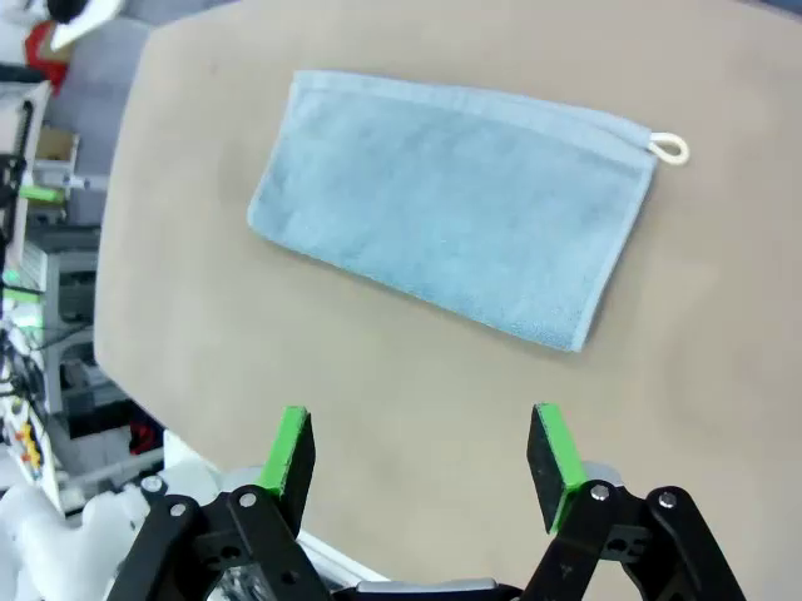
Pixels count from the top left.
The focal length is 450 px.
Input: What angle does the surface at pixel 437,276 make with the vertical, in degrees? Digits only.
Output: 90
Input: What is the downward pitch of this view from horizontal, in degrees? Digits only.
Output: 62
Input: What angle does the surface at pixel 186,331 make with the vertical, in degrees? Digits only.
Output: 90
